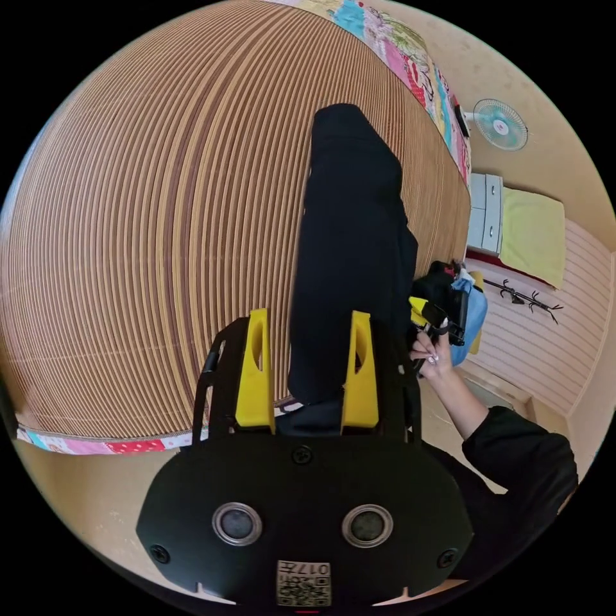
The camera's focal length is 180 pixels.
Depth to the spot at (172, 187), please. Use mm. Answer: 103mm.
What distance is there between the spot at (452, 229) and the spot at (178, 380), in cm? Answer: 95.6cm.
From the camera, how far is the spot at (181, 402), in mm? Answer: 167mm.
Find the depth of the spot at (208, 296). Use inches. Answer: 6.3in.
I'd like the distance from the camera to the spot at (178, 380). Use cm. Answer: 15.9cm.
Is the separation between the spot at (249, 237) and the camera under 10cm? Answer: No.
